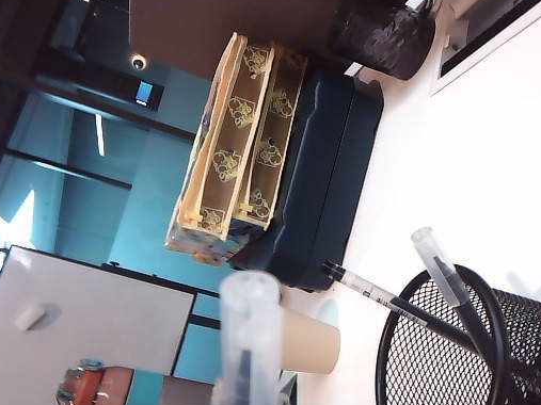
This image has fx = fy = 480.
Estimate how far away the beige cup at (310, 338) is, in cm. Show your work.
Actual size ≈ 5.7 cm
Opposite edges: (308, 372), (312, 318)
Apparent size = √((312 − 308)² + (372 − 318)²) = 54 px
Depth = focal length × actual size / apparent size = 480 × 5.7 / 54 = 50.7 cm
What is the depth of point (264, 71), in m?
0.640
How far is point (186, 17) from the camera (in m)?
0.659
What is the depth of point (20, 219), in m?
3.586
